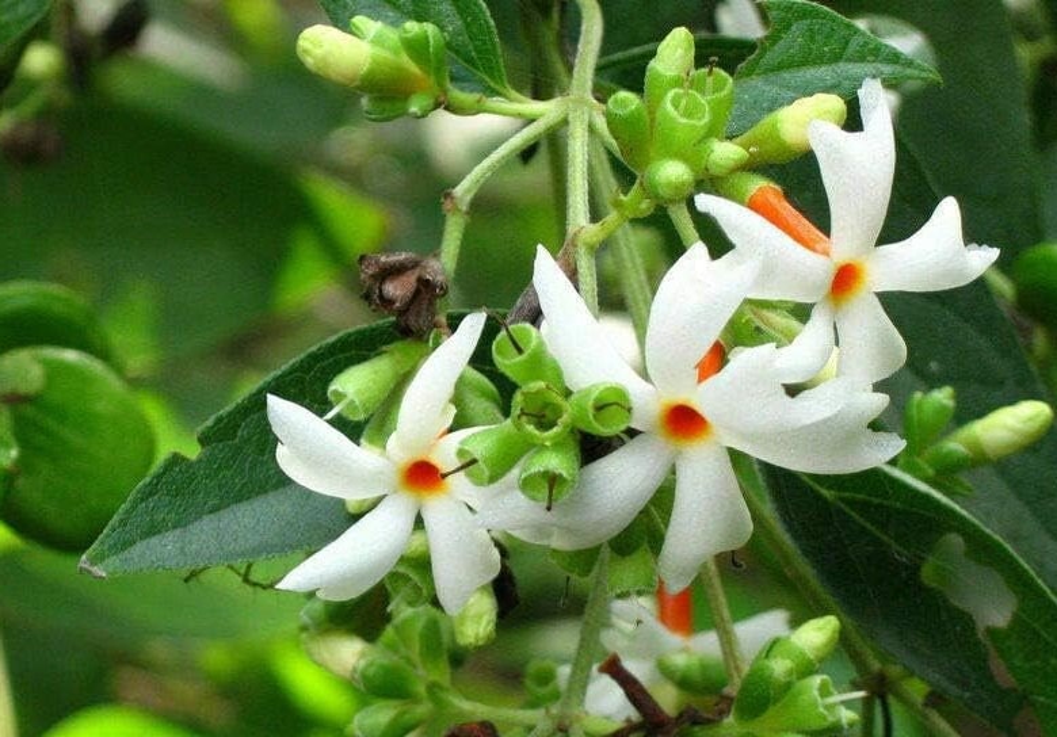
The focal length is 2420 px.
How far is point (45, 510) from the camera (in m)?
0.24
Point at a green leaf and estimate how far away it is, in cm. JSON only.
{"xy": [240, 478], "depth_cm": 20.8}
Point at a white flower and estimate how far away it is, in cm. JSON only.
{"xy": [686, 419], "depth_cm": 19.0}
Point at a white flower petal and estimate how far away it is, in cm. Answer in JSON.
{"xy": [588, 499], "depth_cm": 18.8}
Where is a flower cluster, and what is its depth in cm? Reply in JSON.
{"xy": [664, 405], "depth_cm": 18.9}
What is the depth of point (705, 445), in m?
0.19
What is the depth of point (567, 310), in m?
0.19
